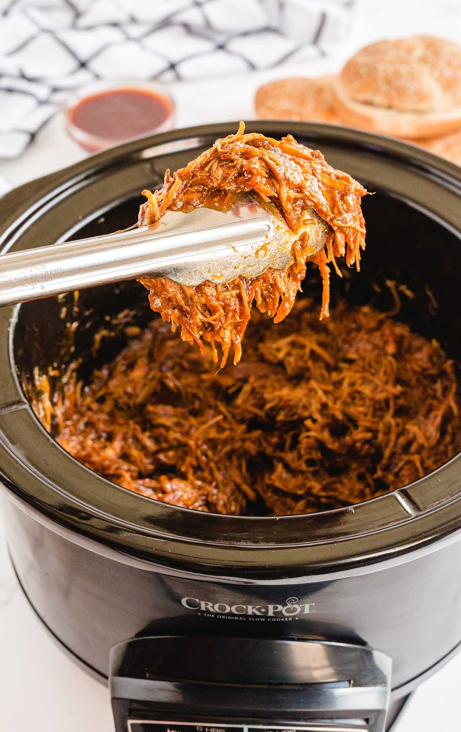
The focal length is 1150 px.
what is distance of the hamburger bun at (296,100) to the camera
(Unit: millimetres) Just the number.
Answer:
1052
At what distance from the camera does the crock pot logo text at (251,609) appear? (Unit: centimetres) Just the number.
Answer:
61.5
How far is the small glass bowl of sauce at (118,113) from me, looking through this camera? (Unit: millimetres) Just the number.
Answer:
1069
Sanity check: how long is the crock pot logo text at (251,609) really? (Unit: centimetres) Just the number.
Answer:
7.1
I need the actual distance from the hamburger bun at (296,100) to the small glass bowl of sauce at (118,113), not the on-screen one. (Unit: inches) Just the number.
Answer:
6.5
